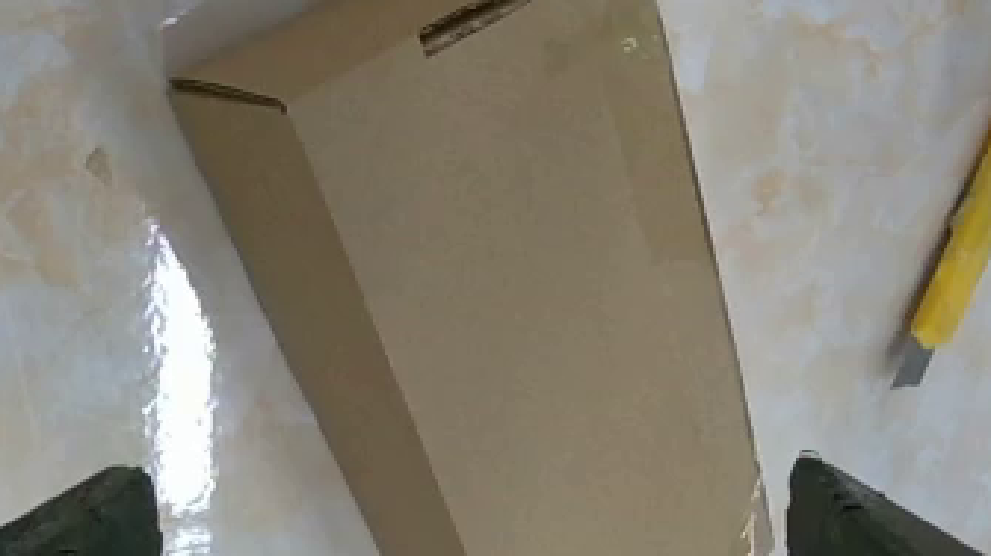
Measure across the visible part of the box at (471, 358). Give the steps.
Real size ≈ 10.2 cm
Edges: (323, 426), (711, 251)
Apparent size = sqrt((711 - 323)^2 + (426 - 251)^2) = 426 px
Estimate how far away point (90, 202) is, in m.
0.24
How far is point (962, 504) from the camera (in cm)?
49.6
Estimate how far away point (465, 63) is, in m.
0.22
